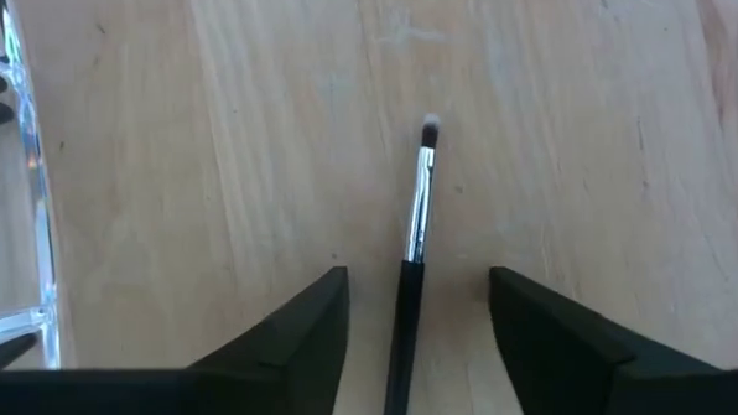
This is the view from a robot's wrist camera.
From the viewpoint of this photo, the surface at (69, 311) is 8.8 centimeters away.
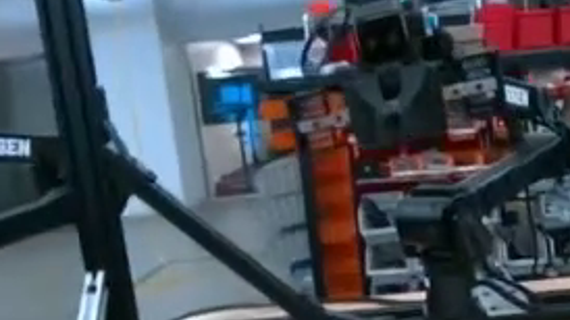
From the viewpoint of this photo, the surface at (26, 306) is 370.4 centimeters away.
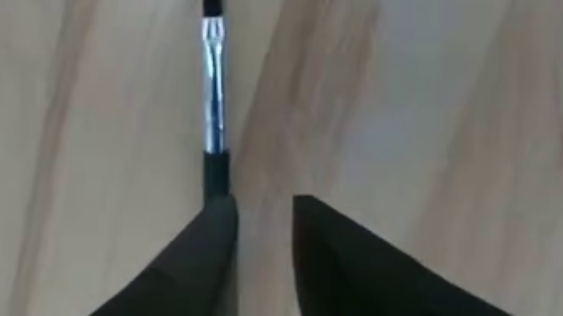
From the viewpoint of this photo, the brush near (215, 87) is 12.5 centimeters away.
